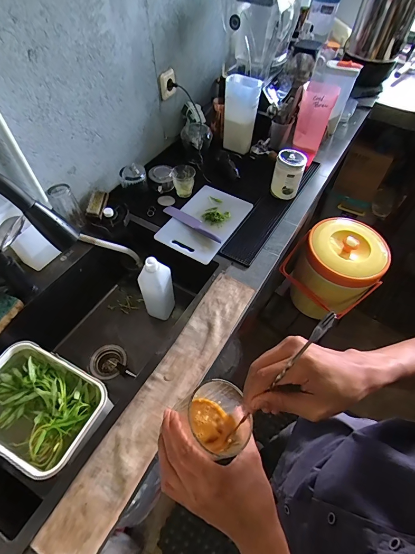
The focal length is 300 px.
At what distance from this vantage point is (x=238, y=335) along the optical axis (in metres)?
1.523

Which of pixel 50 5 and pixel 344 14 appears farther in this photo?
pixel 344 14

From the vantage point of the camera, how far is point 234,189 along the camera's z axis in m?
1.001

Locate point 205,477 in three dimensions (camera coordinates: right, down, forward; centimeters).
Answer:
(-0.3, 21.1, 31.3)

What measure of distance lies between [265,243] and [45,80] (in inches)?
26.79

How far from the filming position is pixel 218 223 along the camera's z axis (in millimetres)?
910

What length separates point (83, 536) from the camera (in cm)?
49.0

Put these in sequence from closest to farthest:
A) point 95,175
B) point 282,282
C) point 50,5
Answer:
point 50,5, point 95,175, point 282,282

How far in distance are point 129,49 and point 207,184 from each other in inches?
16.74

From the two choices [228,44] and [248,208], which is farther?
[228,44]

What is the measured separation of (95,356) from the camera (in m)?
0.872

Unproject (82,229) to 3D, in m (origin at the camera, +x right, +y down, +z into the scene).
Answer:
(-0.365, -0.137, 0.863)

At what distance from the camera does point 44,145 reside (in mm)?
738

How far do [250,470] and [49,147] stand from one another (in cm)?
82.3

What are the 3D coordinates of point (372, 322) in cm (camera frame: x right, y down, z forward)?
(96.6, 26.4, 173.9)

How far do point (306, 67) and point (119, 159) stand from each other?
0.895m

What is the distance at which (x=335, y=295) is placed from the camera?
3.642 feet

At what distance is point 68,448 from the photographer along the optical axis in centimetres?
59.5

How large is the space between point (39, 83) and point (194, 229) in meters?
0.500

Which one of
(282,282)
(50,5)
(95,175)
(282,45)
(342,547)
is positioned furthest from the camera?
(282,282)

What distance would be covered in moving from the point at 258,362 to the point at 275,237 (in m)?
0.634

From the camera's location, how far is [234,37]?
40.08 inches
